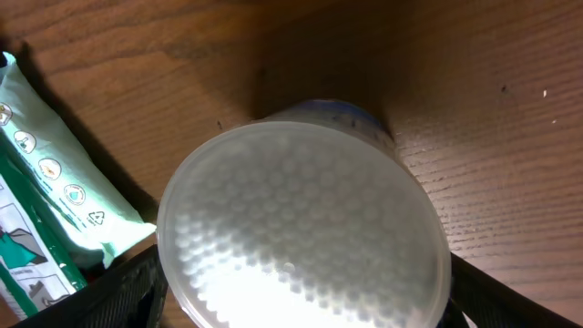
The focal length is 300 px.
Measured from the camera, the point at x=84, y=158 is 17.6 centimetres away.
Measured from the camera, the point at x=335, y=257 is 7.6 centimetres away.
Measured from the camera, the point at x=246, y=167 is 7.7 centimetres away.
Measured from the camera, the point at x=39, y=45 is 17.2 centimetres away.
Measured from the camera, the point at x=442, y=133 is 13.7 centimetres away.
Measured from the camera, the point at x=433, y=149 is 14.0 centimetres away.
